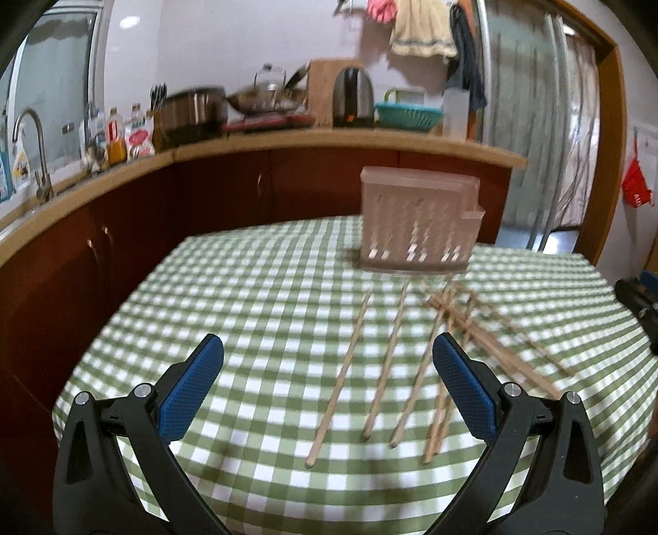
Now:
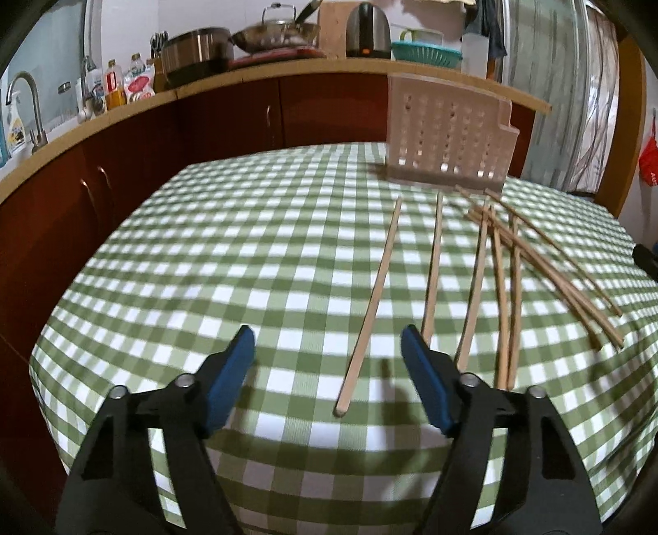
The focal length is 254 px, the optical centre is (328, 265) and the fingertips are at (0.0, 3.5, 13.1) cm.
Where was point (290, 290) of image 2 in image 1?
[276, 379]
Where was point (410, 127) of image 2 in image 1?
[380, 222]
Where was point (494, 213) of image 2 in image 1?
[453, 298]
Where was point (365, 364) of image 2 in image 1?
[327, 434]
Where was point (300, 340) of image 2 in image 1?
[283, 416]
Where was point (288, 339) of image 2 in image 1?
[275, 415]
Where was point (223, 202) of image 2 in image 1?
[220, 289]
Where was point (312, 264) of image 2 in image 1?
[293, 357]
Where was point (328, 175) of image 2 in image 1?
[309, 265]
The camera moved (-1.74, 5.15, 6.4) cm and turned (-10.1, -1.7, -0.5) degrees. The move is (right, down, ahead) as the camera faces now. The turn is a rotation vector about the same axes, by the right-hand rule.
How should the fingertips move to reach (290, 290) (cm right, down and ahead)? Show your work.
Same point in image 1: (276, 379)
Lens distortion: too large to triangulate
Depth ≈ 18.3 cm
Right of the camera = (x − centre x) × depth / focal length = (290 − 328) × 18.3 / 254 = -2.7 cm
Down from the camera = (y − centre y) × depth / focal length = (290 − 265) × 18.3 / 254 = 1.8 cm
From the fingertips = (right, down, depth) − fingertips = (-2.7, 1.8, 18.3) − (0.0, 3.5, 13.1) = (-2.7, -1.7, 5.2) cm
Would the fingertips close on that exact spot? no
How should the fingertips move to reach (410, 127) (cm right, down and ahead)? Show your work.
Same point in image 1: (380, 222)
Lens distortion: too large to triangulate
Depth ≈ 26.1 cm
Right of the camera ≈ 9.8 cm
Down from the camera ≈ -16.6 cm
From the fingertips = (right, down, depth) − fingertips = (9.8, -16.6, 26.1) − (0.0, 3.5, 13.1) = (9.8, -20.1, 13.0) cm
Would the fingertips close on that exact spot? no
